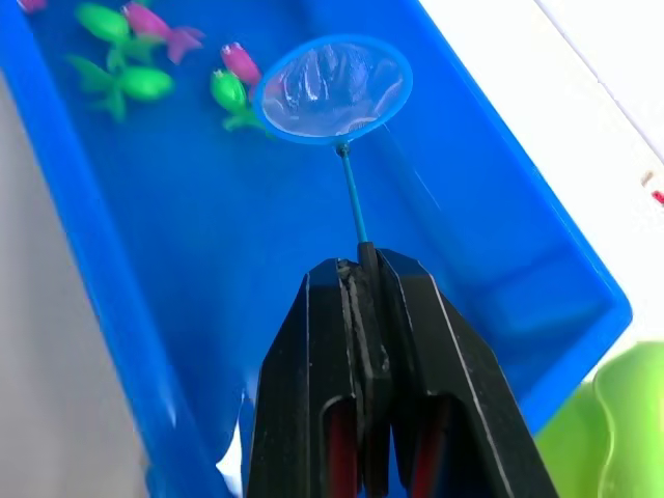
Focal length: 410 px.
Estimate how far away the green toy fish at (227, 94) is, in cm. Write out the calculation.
Actual span ≈ 2.9 cm
Opposite edges: (216, 72), (243, 125)
Span in pixels = √((243 − 216)² + (125 − 72)²) = 59 px
Depth = focal length × actual span / span in pixels = 410 × 2.9 / 59 = 20.2 cm
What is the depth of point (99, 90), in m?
0.180
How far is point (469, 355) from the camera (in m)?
0.061
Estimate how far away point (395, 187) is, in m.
0.238
